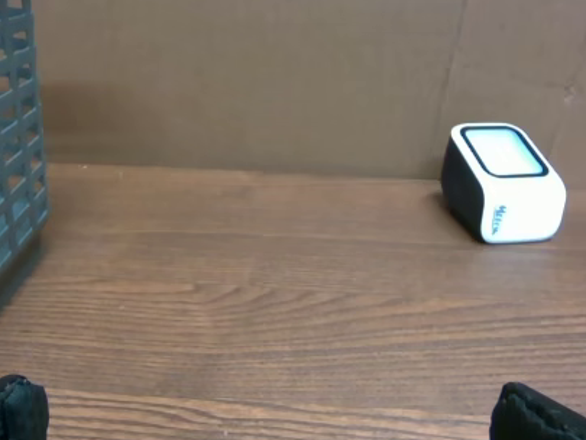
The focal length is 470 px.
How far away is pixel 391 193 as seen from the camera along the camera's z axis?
0.59 meters

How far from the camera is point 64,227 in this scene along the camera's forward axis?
1.547ft

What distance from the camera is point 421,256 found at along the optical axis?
462 millimetres

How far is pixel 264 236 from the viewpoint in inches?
18.87

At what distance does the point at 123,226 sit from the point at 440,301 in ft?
1.04

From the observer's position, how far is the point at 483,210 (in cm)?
47.3

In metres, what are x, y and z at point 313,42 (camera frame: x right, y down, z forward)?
(0.023, -0.208, 0.563)

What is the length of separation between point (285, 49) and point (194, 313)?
0.35 metres

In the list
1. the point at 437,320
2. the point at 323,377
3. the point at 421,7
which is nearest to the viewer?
the point at 323,377

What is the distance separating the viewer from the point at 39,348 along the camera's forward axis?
322mm

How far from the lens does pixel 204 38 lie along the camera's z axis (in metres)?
0.57

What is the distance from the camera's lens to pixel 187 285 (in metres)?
0.40

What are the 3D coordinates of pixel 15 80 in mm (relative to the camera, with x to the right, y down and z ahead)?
(-196, -99, 322)

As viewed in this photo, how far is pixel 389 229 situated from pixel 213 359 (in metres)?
0.26

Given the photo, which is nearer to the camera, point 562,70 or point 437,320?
point 437,320

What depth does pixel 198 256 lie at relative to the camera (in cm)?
44.0

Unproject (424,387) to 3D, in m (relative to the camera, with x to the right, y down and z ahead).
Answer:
(0.088, 0.113, 0.317)

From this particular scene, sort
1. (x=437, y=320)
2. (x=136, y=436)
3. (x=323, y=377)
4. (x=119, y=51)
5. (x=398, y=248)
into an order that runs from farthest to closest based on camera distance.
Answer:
(x=119, y=51), (x=398, y=248), (x=437, y=320), (x=323, y=377), (x=136, y=436)

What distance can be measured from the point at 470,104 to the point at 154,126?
1.319ft

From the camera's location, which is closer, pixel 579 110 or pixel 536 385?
pixel 536 385

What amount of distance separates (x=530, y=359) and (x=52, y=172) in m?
0.56

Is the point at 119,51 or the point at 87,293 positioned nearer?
the point at 87,293

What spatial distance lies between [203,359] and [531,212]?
1.152 feet
